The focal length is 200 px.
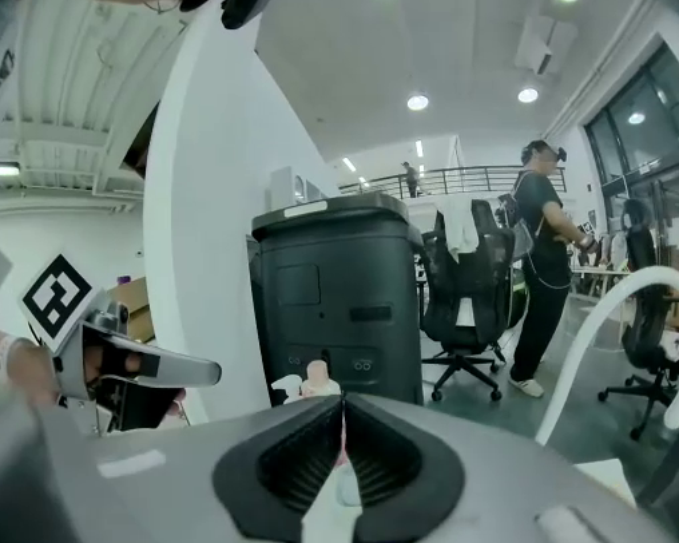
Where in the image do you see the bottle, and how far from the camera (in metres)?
(313, 381), 0.267 metres

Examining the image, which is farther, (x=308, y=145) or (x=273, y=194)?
(x=308, y=145)

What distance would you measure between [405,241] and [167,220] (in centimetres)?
61.9

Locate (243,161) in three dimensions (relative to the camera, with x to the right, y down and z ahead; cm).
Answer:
(-31.0, -36.6, 59.5)

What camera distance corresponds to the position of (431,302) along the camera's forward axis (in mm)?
1155

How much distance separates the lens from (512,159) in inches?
158.52

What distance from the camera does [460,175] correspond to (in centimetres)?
468.2

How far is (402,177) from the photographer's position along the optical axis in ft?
17.636

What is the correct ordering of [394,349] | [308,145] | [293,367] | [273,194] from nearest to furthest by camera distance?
[394,349]
[293,367]
[273,194]
[308,145]

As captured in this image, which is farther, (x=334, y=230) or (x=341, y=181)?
(x=341, y=181)

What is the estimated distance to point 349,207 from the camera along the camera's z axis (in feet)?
1.650

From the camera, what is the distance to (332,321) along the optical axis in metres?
0.574

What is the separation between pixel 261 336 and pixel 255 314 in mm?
82

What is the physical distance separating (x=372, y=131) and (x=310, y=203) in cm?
587.9

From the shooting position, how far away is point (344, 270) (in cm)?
56.4

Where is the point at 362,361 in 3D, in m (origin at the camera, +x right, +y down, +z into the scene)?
(0.069, 0.263, 0.550)

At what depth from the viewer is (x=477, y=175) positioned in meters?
4.480

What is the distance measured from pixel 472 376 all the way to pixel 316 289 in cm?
138.2
